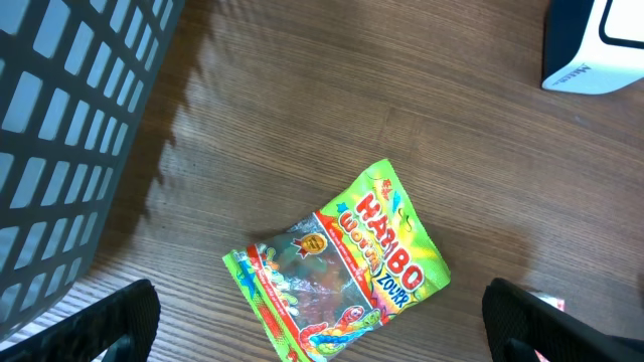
Question: Please state the horizontal and vertical adjustment that aligns the gripper's axis with the white barcode scanner. Report lengths in m. Positive means right and down.
Answer: +0.251, -0.057

Question: What advance is still needed to bring the fingertips level with the white barcode scanner (m)?
Answer: 0.255

